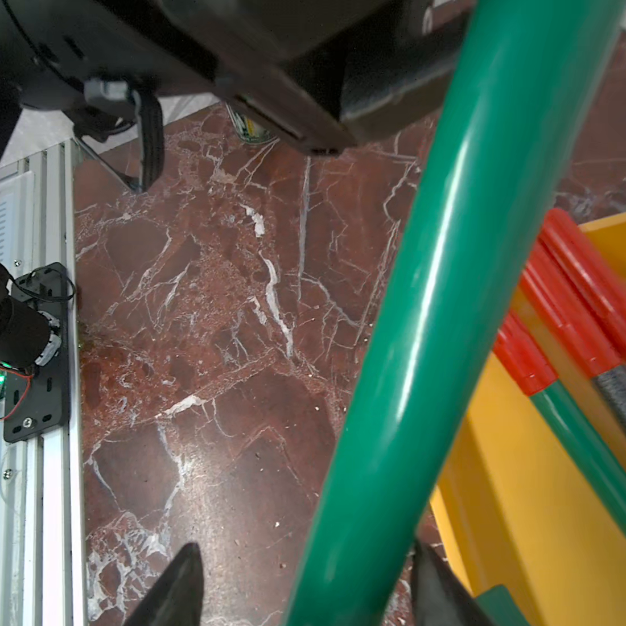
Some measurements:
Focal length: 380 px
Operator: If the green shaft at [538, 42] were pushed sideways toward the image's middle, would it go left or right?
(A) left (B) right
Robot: A
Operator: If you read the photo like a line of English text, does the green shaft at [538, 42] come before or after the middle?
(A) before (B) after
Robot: B
